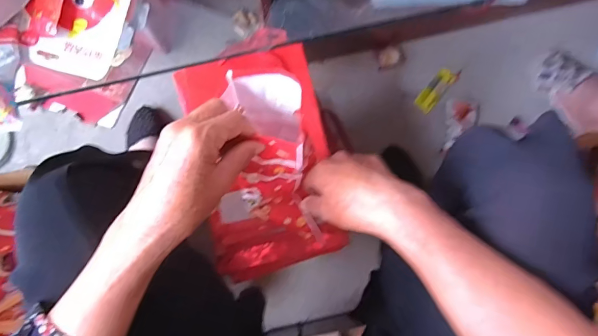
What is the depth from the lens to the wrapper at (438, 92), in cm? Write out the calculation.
Edges: (460, 70), (422, 112)
Actual size across the view: about 12.3 cm
Size in pixels = sqrt((460 - 422)^2 + (112 - 70)^2) = 57 px
Focal length: about 380 px
Distance from the camera = focal length * actual size / size in pixels = 380 * 12.3 / 57 = 82.0 cm
